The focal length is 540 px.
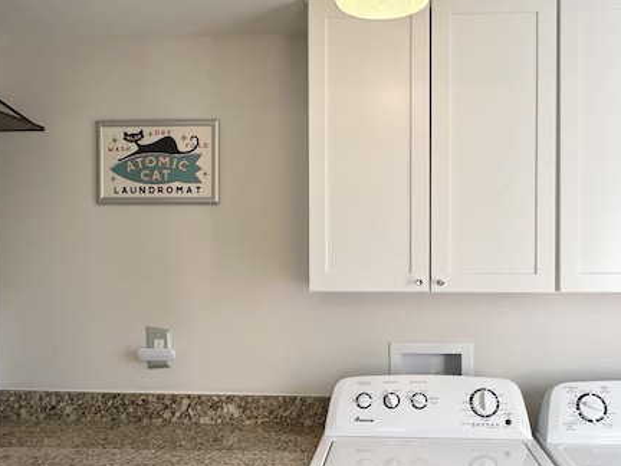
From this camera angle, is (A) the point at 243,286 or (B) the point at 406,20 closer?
(B) the point at 406,20

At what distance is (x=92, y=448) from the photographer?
1.78 m

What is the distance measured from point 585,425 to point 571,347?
323 millimetres

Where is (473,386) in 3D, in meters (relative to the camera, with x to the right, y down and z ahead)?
(0.55, 0.51, 1.75)

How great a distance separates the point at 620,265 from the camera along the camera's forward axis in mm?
1589

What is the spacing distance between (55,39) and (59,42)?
0.02 metres

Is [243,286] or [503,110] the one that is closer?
[503,110]

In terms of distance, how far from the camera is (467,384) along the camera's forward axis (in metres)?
1.76

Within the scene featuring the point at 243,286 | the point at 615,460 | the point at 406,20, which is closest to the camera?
the point at 615,460

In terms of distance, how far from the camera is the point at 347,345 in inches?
79.0

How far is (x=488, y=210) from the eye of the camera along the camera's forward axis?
1660 millimetres

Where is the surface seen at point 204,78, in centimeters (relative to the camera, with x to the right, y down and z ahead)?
(-39, -58, 213)

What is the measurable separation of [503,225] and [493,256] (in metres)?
0.10

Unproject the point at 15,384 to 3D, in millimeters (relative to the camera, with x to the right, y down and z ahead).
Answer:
(-1141, 594, 2188)

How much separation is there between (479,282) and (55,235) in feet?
5.26

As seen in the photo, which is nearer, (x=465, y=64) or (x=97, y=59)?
(x=465, y=64)

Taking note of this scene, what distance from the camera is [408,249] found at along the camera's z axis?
5.56 feet

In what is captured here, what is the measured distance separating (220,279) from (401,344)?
73 centimetres

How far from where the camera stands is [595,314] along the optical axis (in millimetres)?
1870

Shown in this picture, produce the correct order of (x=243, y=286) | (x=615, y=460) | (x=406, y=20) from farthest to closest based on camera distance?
(x=243, y=286) → (x=406, y=20) → (x=615, y=460)

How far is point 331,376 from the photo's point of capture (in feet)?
6.59

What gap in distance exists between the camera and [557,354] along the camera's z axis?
1.89 meters

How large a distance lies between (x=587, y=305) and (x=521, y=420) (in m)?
0.51
